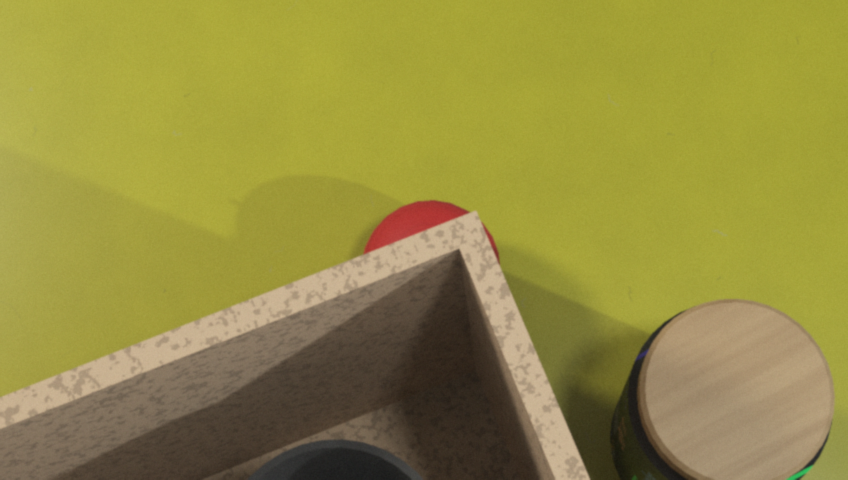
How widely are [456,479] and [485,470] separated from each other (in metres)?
0.014

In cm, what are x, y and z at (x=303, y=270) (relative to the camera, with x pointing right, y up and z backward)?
(-6.0, -1.5, -71.1)

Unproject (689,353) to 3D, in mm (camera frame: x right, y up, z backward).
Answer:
(103, -44, -550)

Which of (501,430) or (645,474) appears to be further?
(501,430)

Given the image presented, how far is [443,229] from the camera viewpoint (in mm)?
483

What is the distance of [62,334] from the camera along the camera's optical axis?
70.9 cm

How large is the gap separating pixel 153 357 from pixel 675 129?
1.116 ft

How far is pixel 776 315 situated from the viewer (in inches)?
21.73

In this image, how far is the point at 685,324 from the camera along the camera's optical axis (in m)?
0.553

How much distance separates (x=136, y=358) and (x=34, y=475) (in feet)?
0.342

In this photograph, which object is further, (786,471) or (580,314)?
(580,314)

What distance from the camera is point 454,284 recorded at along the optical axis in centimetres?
52.2

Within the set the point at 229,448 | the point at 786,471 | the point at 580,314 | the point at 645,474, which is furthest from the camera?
the point at 580,314

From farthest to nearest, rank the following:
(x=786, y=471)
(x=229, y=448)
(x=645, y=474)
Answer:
(x=229, y=448), (x=645, y=474), (x=786, y=471)

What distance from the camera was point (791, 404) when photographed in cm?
54.2

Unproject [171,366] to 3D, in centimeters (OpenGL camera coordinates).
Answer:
(-8.5, -4.3, -48.1)

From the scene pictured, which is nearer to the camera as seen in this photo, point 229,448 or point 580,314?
point 229,448

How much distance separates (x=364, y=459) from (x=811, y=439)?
169 millimetres

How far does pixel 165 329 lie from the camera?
2.319 feet

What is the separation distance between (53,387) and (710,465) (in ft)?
0.797

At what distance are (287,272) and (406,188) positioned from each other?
7.3 cm

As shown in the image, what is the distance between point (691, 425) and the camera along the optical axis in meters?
0.542

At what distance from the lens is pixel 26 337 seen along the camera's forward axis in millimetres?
710
